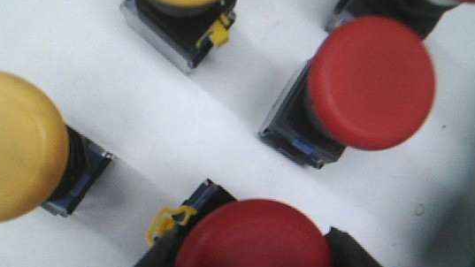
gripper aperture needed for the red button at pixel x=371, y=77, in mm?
~37 millimeters

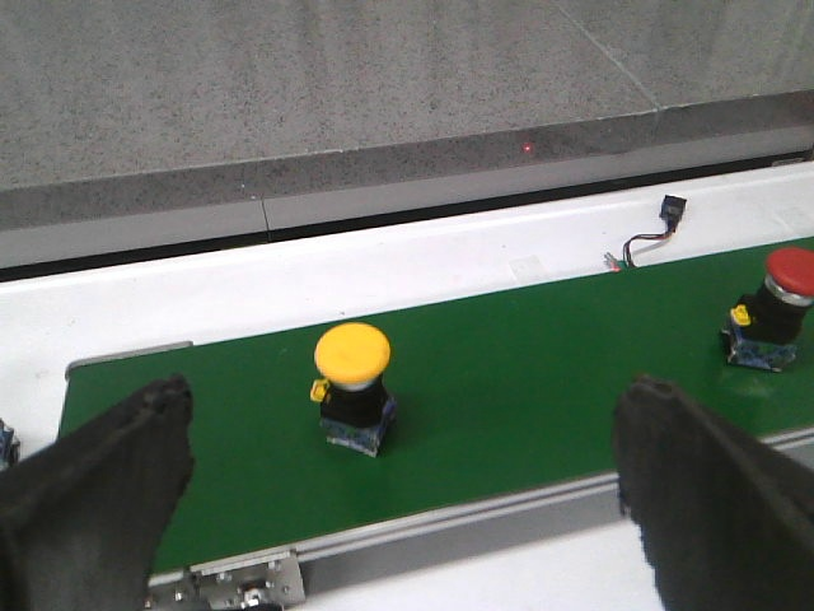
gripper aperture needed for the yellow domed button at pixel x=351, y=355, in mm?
~38 millimeters

